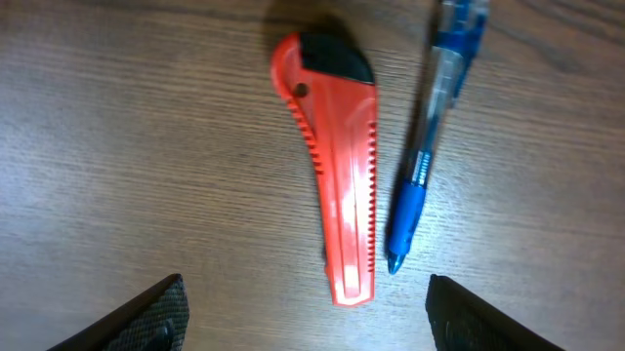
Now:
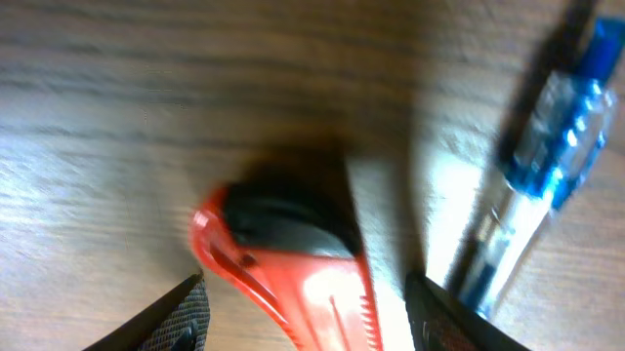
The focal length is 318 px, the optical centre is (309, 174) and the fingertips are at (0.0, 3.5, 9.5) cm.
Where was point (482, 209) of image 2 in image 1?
[423, 77]
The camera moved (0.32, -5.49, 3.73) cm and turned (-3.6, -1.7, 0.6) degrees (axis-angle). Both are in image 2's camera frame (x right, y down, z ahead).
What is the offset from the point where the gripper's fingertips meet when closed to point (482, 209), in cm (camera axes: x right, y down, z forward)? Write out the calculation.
In image 1: (423, 77)
Lens distortion: small
Corrected for the turn = (423, 77) rotated by (3.6, 1.7, -0.6) degrees = (435, 52)
Shift in y = 52 - 209 = -157 px
Pixels from centre = 52 - 174 = -122 px
Depth = (focal length * move down - pixels from centre * move ahead) / shift = (318 * (-5.49) - (-122) * 3.73) / (-157) = (-1745.82 - (-455.06)) / (-157) = -1290.76 / (-157) = 8.2 cm
Right of the camera = (x - centre x) * depth / focal length = (482 - 309) * 8.2 / 318 = 4.5 cm
Down from the camera = (y - centre y) * depth / focal length = (209 - 174) * 8.2 / 318 = 0.9 cm
From the fingertips = (right, down, depth) - fingertips = (4.5, 0.9, 8.2) - (0.0, 3.5, 9.5) = (4.5, -2.6, -1.3) cm
Between the fingers? no
